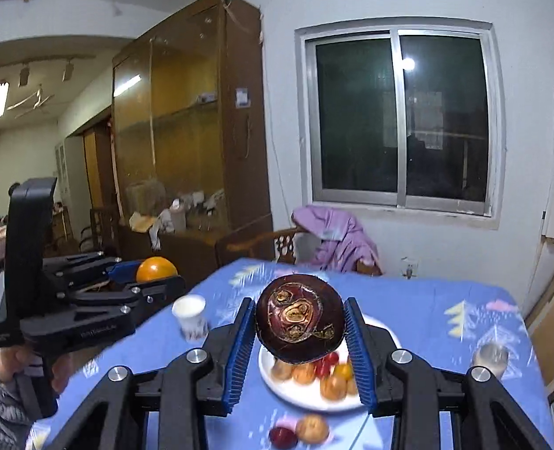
Tell me how far into the scene the spot at pixel (371,7) sits, measured from the camera. In metres, please. 1.08
Can you tell me which is farther away, the spot at pixel (216,172) or the spot at pixel (145,175)? spot at pixel (145,175)
Tell me the distance between the camera and the spot at pixel (509,276). In metres, please. 1.11
Identify whichever of the spot at pixel (104,264) and the spot at pixel (348,200) lies farther from the camera. spot at pixel (348,200)
